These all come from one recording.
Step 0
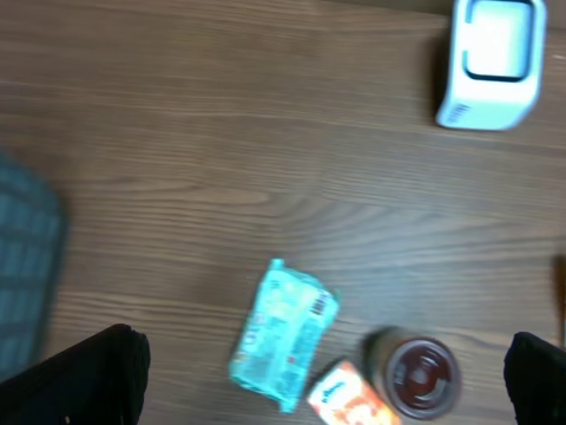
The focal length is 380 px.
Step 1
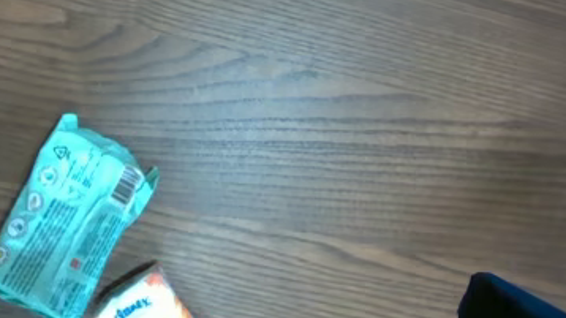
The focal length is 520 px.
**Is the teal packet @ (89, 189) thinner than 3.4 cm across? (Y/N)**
N

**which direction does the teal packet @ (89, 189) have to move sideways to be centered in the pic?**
right

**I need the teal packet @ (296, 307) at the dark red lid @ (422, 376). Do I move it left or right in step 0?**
right

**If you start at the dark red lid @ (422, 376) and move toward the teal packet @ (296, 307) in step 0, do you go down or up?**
up

